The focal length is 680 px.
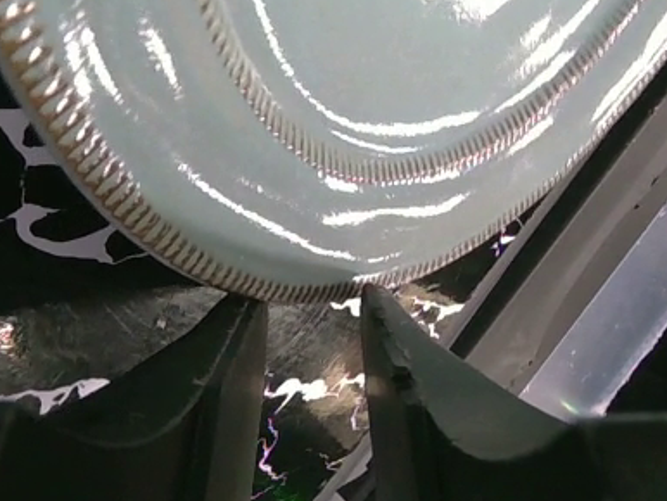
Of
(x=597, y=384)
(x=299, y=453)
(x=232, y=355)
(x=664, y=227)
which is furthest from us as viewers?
(x=597, y=384)

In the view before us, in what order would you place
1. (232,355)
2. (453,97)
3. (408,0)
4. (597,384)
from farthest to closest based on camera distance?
(597,384) → (453,97) → (408,0) → (232,355)

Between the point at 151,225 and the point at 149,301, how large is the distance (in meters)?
0.039

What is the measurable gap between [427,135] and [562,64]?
54 millimetres

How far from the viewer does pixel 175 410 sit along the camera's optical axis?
7.7 cm

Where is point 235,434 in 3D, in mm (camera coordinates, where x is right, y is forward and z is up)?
(-14, 95, -26)

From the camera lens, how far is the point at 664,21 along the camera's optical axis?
0.204 metres

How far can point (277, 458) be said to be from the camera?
0.228 m

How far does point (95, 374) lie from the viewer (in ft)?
0.459

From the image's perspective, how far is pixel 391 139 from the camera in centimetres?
15.2

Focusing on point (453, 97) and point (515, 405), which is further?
point (453, 97)

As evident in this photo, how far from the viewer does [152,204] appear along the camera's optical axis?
3.96 inches

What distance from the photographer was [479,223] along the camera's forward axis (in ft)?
0.622

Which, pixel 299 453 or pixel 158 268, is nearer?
pixel 158 268

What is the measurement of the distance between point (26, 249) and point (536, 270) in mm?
245

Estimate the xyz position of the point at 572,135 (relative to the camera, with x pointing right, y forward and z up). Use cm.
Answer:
(7.3, 20.5, 3.5)

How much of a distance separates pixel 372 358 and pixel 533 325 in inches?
9.94

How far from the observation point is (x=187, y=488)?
6.4cm

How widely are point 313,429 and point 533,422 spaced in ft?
0.549

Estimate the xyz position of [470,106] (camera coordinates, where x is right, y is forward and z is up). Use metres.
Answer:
(0.034, 0.168, 0.036)

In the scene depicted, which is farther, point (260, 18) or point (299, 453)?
point (299, 453)

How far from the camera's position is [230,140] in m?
0.109

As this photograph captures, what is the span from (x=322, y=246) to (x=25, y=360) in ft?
0.198
